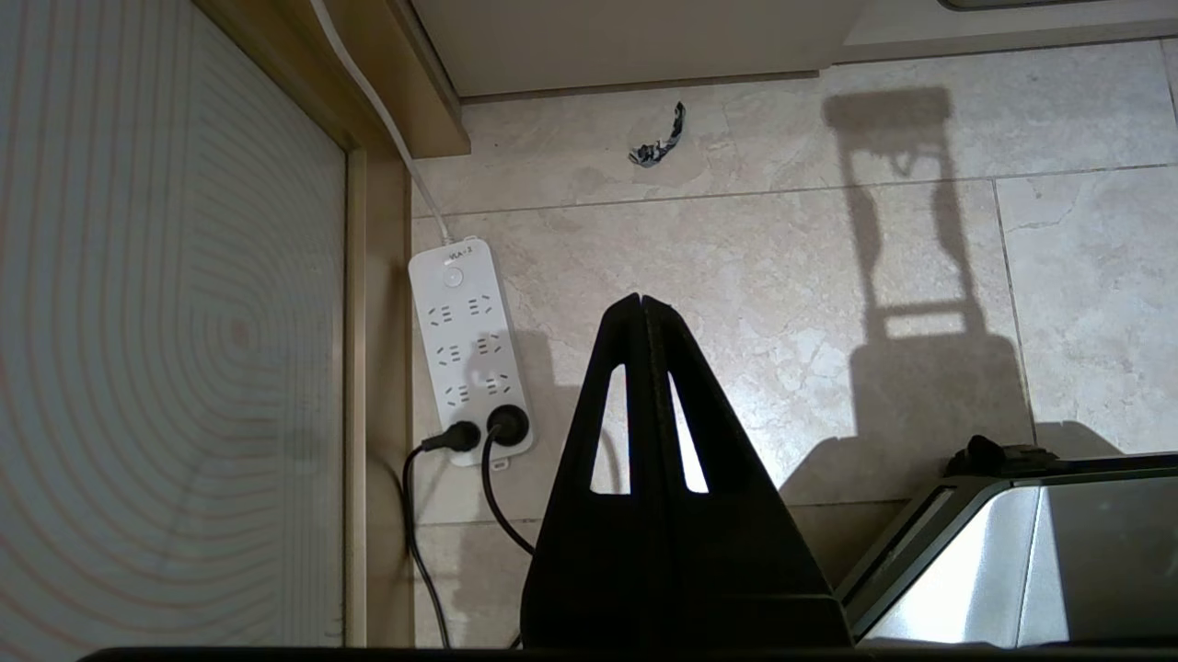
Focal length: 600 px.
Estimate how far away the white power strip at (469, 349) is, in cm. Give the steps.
Real size ≈ 18.0 cm
Endpoints: (446, 246), (486, 421)
Apparent size = √((486 - 446)² + (421 - 246)²) = 180 px
Distance from the camera = focal length · real size / apparent size = 600 · 18.0 / 180 = 60.0 cm
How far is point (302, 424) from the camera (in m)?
0.439
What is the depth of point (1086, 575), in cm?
36.2
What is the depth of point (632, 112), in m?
0.641
